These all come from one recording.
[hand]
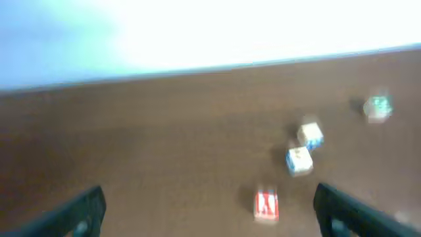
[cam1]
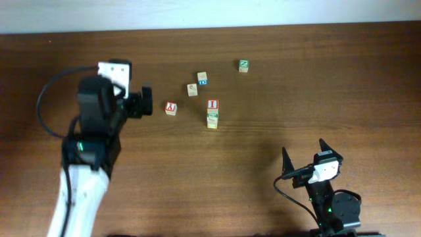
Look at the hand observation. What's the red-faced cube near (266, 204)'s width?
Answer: Roughly 3.3 cm.
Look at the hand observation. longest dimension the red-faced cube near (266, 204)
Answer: I'd say 4.6 cm.
